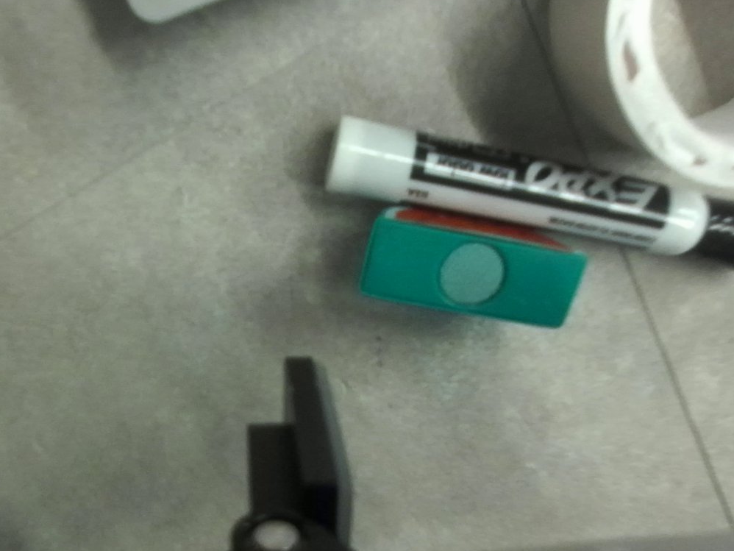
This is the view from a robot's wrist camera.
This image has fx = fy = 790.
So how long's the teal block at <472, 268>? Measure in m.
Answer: 0.052
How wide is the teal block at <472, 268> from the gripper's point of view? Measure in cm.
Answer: 2.3
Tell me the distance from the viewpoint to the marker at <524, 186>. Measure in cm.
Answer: 19.0
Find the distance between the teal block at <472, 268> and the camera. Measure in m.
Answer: 0.191
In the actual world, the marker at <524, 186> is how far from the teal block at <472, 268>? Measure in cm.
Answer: 2.3
